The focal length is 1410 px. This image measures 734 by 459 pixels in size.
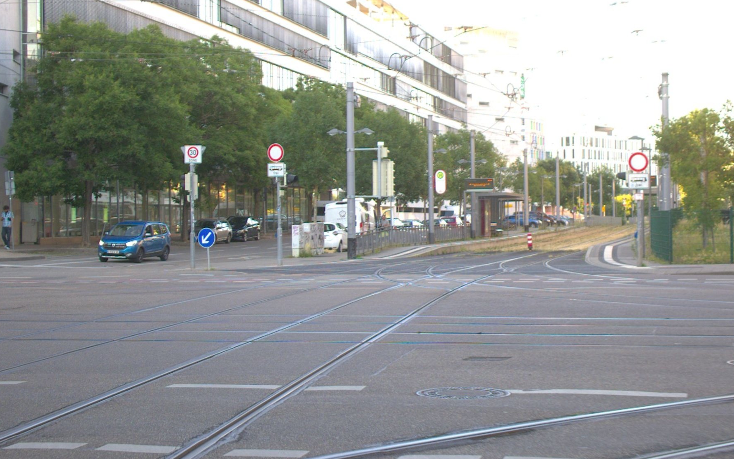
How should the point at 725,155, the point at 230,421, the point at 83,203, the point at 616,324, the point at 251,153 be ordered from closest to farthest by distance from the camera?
the point at 230,421, the point at 616,324, the point at 725,155, the point at 83,203, the point at 251,153

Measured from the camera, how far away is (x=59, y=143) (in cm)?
6331

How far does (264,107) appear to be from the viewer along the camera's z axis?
76731 millimetres

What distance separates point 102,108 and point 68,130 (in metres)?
2.06

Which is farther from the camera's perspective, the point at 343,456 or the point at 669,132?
the point at 669,132

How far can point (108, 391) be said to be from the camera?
42.3ft

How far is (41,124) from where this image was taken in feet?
209

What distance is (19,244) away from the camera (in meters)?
66.8

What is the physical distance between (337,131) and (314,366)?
48259 millimetres

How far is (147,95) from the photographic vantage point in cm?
6240

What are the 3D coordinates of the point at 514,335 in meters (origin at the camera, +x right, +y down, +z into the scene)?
(2.03, 1.45, 19.47)

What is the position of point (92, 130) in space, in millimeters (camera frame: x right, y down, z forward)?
(-11984, -4278, 61623)

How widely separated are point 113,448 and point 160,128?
58338 millimetres

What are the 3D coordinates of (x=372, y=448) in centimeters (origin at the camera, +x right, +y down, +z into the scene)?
(4, 148, 965)

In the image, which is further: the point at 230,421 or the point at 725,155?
the point at 725,155

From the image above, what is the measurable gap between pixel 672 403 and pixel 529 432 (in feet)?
6.98

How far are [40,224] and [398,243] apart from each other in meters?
20.5

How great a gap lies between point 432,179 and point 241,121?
11.0m

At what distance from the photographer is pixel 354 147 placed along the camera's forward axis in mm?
63827

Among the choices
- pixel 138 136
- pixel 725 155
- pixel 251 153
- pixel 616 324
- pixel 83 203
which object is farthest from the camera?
pixel 251 153

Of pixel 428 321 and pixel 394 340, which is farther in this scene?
pixel 428 321

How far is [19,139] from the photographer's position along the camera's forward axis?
66871 mm

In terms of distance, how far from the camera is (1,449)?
383 inches
